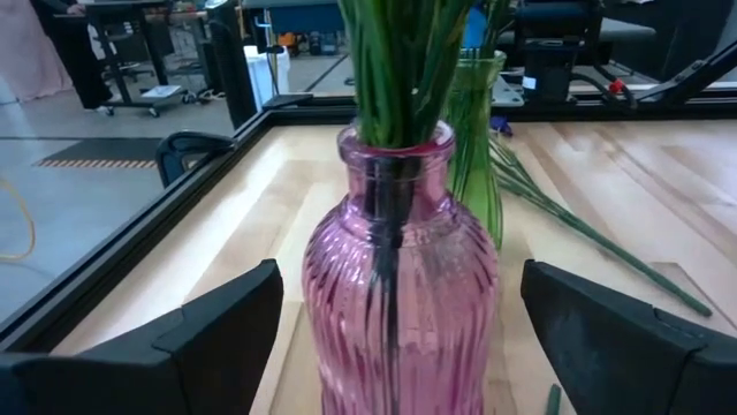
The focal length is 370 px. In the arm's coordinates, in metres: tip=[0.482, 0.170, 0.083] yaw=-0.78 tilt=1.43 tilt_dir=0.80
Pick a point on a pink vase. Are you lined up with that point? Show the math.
Pink vase: at (397, 289)
Where the gripper would land if lowered vertically: (406, 275)
Gap right in the picture ≈ -0.003 m
Gap up in the picture ≈ -0.013 m
Picture right, in the arm's axes = (cos(yaw), sin(yaw)) = (cos(-0.78), sin(-0.78)) = (0.711, -0.703)
Picture up, in the arm's axes = (-sin(yaw), cos(yaw)) = (0.703, 0.711)
Move = gap right × picture right + gap up × picture up = -0.003 × (0.711, -0.703) + (-0.013) × (0.703, 0.711) = (-0.011, -0.007) m
Target = tip + move = (0.482, 0.170) + (-0.011, -0.007) = (0.471, 0.163) m
Length of the move = √((-0.011)² + (-0.007)²) = 0.013 m
Lined up (within 0.02 m)? 0.013 < 0.02, so yes
